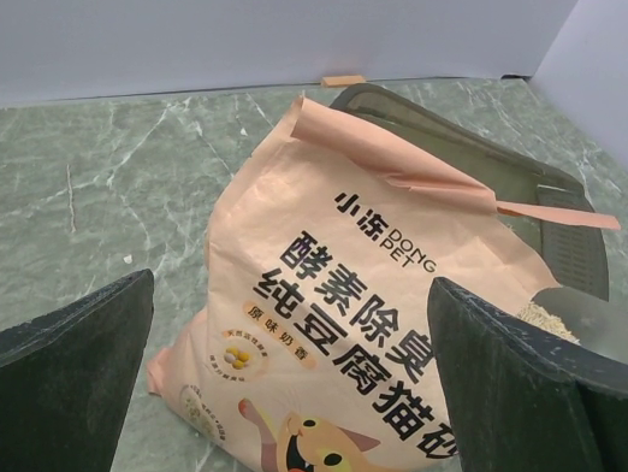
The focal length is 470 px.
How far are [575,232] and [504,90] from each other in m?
0.456

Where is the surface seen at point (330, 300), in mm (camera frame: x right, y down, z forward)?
(9, 36, 262)

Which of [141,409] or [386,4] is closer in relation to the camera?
[141,409]

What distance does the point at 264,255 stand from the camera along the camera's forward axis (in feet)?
0.881

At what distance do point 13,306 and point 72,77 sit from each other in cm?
34.1

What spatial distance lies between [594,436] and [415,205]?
19.8 centimetres

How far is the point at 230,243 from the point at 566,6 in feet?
2.847

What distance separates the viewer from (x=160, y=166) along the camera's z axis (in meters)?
0.565

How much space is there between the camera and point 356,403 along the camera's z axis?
26.8cm

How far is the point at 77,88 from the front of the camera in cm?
62.3

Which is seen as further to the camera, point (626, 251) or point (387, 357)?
point (626, 251)

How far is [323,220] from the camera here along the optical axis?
26.5cm

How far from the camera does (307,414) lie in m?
0.286

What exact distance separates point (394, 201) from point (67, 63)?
21.08 inches

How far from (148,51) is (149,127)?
112mm

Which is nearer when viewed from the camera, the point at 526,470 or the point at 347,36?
the point at 526,470

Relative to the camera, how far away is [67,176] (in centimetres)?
52.5

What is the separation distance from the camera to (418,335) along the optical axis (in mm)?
260

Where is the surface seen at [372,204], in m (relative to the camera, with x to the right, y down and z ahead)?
(0.032, -0.018, 0.260)

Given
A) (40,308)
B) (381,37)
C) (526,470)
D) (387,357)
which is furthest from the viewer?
(381,37)

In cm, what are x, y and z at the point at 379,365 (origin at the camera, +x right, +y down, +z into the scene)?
(3.6, 7.0, 25.7)

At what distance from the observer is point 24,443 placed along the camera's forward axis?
0.270 feet

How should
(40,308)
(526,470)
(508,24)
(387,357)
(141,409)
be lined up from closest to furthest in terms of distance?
(526,470)
(387,357)
(141,409)
(40,308)
(508,24)
